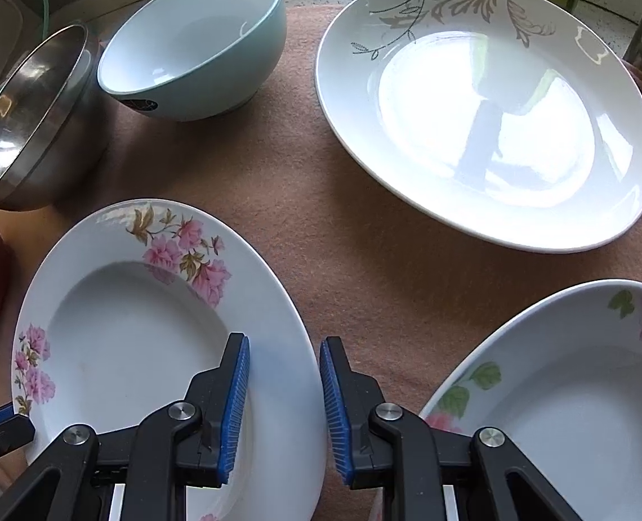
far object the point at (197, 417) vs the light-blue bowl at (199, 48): the light-blue bowl at (199, 48)
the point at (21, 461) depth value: 162 mm
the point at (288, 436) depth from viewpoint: 112 mm
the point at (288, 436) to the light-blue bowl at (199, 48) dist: 212 mm
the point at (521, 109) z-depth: 150 mm
